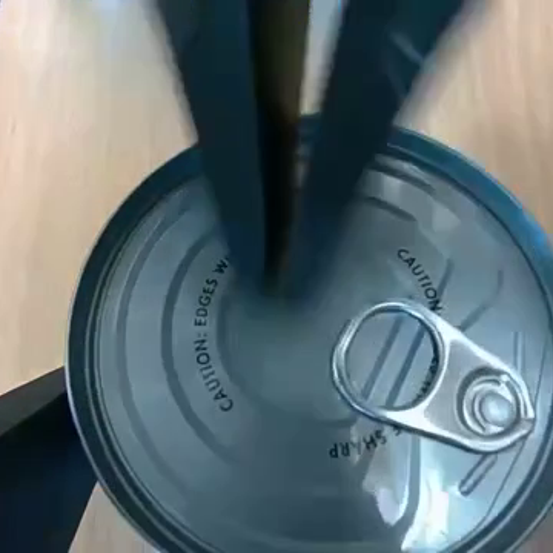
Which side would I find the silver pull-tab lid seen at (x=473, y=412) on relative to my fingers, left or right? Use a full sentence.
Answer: The silver pull-tab lid seen at (x=473, y=412) is positioned to the gripper's right.
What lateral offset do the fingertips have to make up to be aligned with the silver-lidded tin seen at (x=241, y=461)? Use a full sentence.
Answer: The sideways correction needed to align the end effector with the silver-lidded tin seen at (x=241, y=461) is 1.4 cm left.
